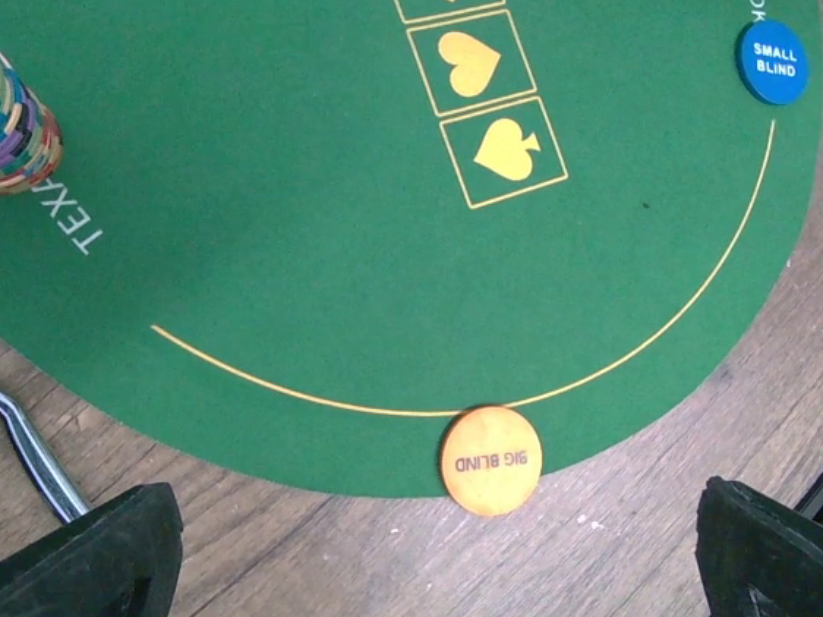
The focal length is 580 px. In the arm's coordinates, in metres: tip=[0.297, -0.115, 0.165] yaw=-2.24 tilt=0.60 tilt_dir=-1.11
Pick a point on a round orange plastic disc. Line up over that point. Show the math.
Round orange plastic disc: pixel (492, 453)
Spot straight below the gripper: (336, 425)
Offset right in the picture: about 0.069 m
Offset up in the picture: about -0.015 m
Picture right, in the arm's axes = (cos(yaw), sin(yaw)) = (cos(-2.24), sin(-2.24)) = (-0.620, -0.784)
Picture up, in the arm's axes = (-sin(yaw), cos(yaw)) = (0.784, -0.620)
Move = offset right * picture right + offset up * picture up = 0.069 * (-0.620, -0.784) + (-0.015) * (0.784, -0.620) = (-0.055, -0.045) m
New position = tip + move = (0.297, -0.115) + (-0.055, -0.045) = (0.242, -0.160) m
Length of the move = sqrt((-0.055)^2 + (-0.045)^2) = 0.071 m
Lined up already (within 0.02 m)? 0.071 >= 0.02, so no
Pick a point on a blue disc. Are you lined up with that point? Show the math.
Blue disc: pixel (772, 54)
Spot straight below the gripper: (336, 425)
Offset right in the picture: about 0.245 m
Offset up in the picture: about 0.200 m
Picture right, in the arm's axes = (cos(yaw), sin(yaw)) = (cos(-2.24), sin(-2.24)) = (-0.620, -0.784)
Picture up, in the arm's axes = (-sin(yaw), cos(yaw)) = (0.784, -0.620)
Move = offset right * picture right + offset up * picture up = 0.245 * (-0.620, -0.784) + 0.200 * (0.784, -0.620) = (0.005, -0.316) m
New position = tip + move = (0.297, -0.115) + (0.005, -0.316) = (0.302, -0.431) m
Length of the move = sqrt(0.005^2 + (-0.316)^2) = 0.316 m
Lined up (within 0.02 m)? 0.316 >= 0.02, so no
